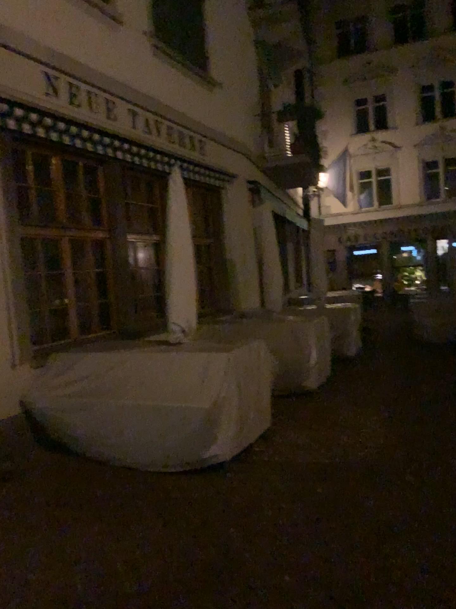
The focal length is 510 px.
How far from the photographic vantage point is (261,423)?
455cm

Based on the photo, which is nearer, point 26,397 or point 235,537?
point 235,537

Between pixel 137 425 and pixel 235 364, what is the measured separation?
2.89 feet

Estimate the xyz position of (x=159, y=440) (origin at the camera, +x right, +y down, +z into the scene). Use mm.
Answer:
(-499, 1045, 3717)

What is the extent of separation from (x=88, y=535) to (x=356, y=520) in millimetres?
1609

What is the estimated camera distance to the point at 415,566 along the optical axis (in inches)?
104

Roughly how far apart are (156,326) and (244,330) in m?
0.85

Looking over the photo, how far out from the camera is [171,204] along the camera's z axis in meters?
4.23

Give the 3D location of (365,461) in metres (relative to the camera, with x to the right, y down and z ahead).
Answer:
(1.10, 1.29, 4.00)

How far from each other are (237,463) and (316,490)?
715 mm

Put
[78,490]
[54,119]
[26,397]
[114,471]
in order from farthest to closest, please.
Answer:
[54,119] → [26,397] → [114,471] → [78,490]

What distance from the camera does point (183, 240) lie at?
430cm

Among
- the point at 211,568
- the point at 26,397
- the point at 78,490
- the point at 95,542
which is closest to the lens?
the point at 211,568

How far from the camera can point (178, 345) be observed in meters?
4.23

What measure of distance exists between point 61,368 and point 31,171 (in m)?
1.79

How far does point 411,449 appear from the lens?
4230mm

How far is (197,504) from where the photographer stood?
3316mm

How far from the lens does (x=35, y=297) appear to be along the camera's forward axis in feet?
14.9

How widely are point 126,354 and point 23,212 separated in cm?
158

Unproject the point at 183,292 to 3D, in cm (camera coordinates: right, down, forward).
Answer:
(-38, -5, 439)

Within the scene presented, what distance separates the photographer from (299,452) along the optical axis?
13.8 feet

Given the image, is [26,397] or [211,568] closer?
[211,568]

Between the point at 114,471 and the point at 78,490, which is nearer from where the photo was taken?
the point at 78,490
